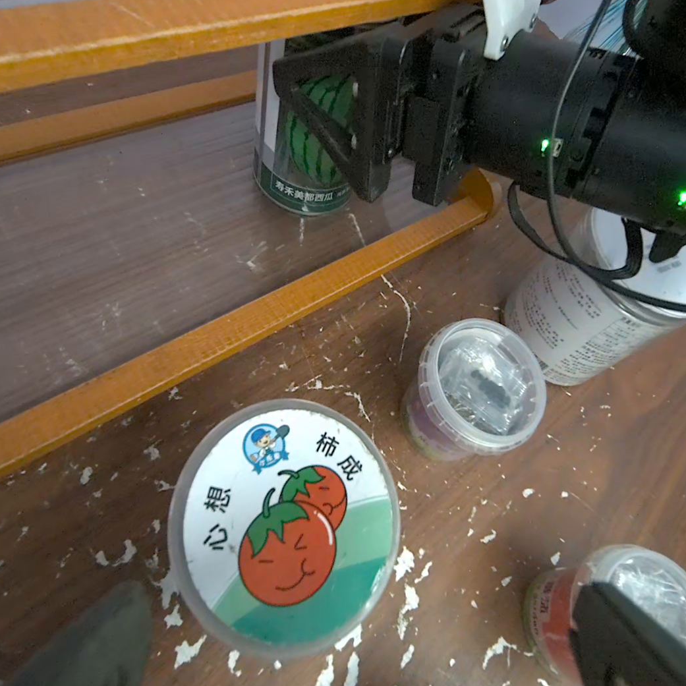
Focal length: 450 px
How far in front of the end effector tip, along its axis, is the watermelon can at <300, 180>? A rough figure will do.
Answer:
Approx. 23 centimetres.
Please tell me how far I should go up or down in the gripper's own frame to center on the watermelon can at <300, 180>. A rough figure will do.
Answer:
For the arm to point straight at the watermelon can at <300, 180>, its up/down shift in the gripper frame is 5 centimetres up.
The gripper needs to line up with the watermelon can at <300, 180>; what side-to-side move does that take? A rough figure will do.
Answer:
Roughly 3 centimetres to the left for the watermelon can at <300, 180>.
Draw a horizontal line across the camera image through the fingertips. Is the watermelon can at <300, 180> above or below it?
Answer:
In the camera image, the watermelon can at <300, 180> is above the fingertips.
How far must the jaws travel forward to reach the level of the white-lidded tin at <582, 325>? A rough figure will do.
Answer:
Approximately 19 centimetres.
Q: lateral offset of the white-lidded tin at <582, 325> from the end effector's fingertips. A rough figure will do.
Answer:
It comes to 14 centimetres to the right.
